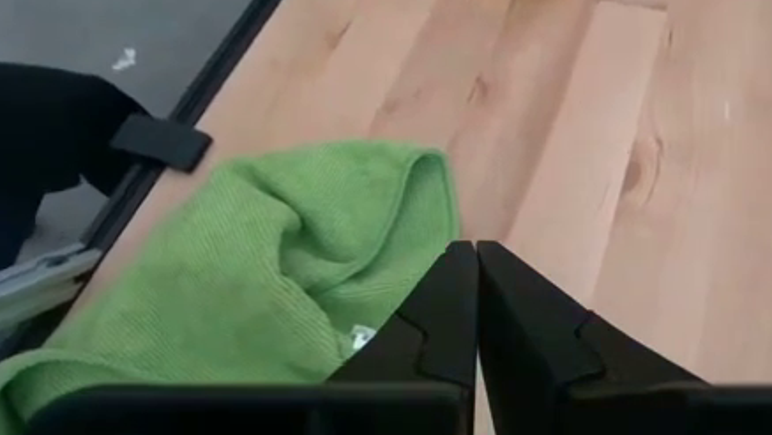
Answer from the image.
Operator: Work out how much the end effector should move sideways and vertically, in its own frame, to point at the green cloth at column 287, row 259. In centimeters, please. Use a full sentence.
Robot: Aligning the claw with the green cloth at column 287, row 259 in the tool frame takes 7.3 cm left and 7.4 cm down.
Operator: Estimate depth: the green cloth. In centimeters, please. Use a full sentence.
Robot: The scene depth at the green cloth is 25.8 cm.
